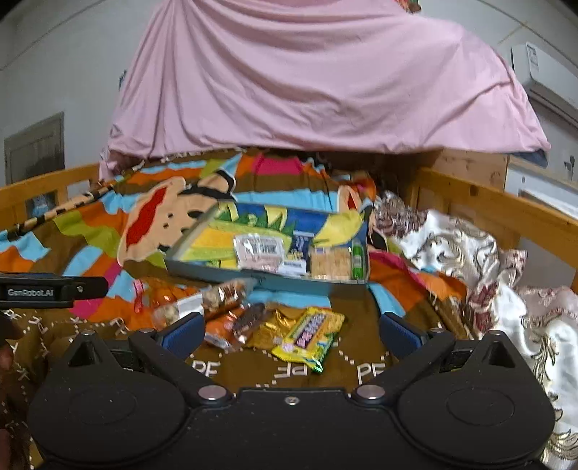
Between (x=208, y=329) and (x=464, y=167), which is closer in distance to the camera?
(x=208, y=329)

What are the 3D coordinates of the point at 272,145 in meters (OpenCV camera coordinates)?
(-0.060, -0.308, 0.762)

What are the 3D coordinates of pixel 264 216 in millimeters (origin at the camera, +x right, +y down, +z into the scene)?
(-64, -77, 629)

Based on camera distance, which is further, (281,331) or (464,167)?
(464,167)

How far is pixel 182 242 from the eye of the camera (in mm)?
513

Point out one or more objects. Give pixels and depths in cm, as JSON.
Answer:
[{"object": "floral cloth", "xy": [469, 253], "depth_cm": 36.7}, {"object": "gold foil wrapper", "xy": [269, 331], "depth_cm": 32.6}, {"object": "orange packet", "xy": [222, 327], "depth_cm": 31.8}]

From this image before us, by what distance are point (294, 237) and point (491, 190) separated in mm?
408

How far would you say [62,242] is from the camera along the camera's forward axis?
0.42m

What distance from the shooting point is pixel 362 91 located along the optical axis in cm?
63.8

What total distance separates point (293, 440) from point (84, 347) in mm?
73

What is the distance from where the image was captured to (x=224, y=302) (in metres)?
0.35

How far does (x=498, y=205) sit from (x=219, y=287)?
0.47 meters

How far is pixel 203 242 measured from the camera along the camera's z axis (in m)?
0.55

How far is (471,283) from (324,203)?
1.345ft

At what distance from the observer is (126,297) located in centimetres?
37.8

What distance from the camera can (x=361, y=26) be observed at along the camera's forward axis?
591mm

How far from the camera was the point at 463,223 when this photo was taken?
431mm

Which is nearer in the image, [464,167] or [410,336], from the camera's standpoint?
[410,336]
